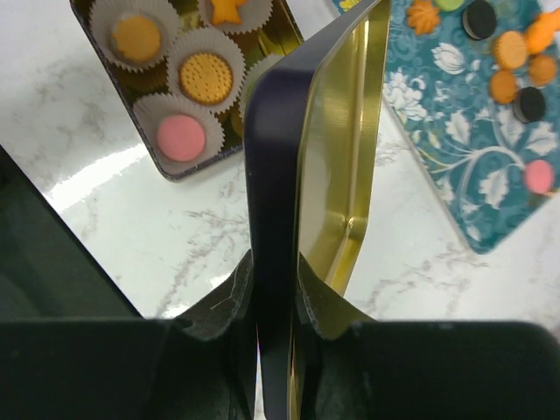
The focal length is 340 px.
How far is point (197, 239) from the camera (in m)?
0.34
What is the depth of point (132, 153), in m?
0.33
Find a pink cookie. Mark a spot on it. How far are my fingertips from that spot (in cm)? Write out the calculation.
Where the fingertips would meet: at (273, 258), depth: about 14.9 cm
Pink cookie: at (181, 139), depth: about 32.1 cm
Ahead = object depth - fingertip depth = 32.1 - 14.9 = 17.2 cm
Right of the fingertips: about -8.9 cm
Down from the fingertips: about -8.8 cm
Straight-line distance = sqrt(ahead^2 + right^2 + down^2) = sqrt(17.2^2 + (-8.9)^2 + (-8.8)^2) = 21.3 cm
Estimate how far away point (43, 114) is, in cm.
30.5
